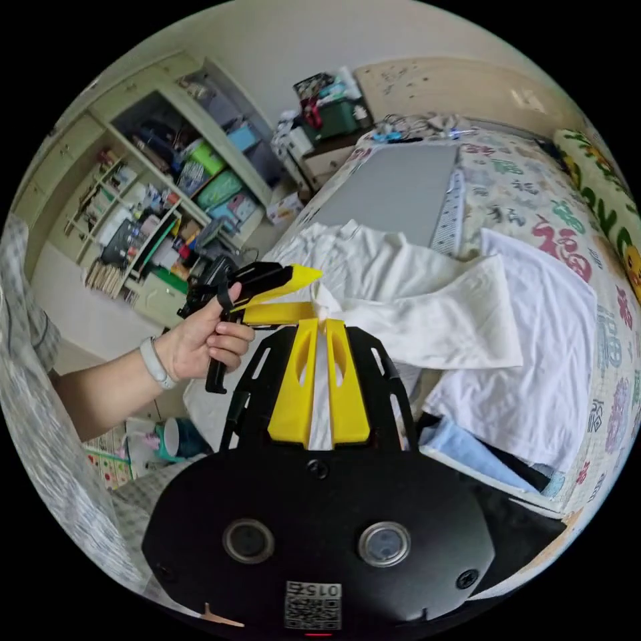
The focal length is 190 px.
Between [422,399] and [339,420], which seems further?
[422,399]

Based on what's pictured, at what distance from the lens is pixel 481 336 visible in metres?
0.216

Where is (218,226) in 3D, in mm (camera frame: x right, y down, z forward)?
(-812, -768, 1224)

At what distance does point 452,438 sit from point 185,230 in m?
2.247

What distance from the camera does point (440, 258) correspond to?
1.042ft

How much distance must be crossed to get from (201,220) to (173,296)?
2.599ft

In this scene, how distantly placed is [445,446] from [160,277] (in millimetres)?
2309

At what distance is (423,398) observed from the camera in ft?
0.814

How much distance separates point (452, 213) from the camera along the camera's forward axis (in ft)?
1.150

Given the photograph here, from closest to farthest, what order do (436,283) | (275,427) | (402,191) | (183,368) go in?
(275,427) → (183,368) → (436,283) → (402,191)

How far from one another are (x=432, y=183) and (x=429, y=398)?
607 millimetres

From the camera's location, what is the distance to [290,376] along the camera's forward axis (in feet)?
0.265

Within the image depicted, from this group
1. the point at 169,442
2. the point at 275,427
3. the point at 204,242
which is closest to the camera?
the point at 275,427

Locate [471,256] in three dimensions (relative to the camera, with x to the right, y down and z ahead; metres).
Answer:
(0.290, -0.135, 0.290)

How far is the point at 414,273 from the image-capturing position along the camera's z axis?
0.331m

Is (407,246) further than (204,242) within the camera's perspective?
No

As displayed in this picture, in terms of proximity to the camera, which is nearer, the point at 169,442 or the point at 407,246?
the point at 407,246

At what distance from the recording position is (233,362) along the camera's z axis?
0.204 m

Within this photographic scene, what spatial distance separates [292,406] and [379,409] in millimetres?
33

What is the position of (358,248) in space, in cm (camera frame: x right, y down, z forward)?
(8.6, -18.8, 43.2)

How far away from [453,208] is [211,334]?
1.876ft

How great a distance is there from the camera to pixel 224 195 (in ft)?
4.904

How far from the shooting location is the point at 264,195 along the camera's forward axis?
5.859ft
